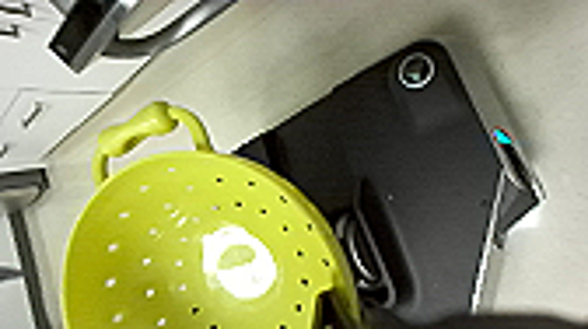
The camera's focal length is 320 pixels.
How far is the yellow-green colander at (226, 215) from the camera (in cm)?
16.1
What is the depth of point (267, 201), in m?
0.170
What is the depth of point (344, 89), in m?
0.599
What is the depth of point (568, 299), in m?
0.665
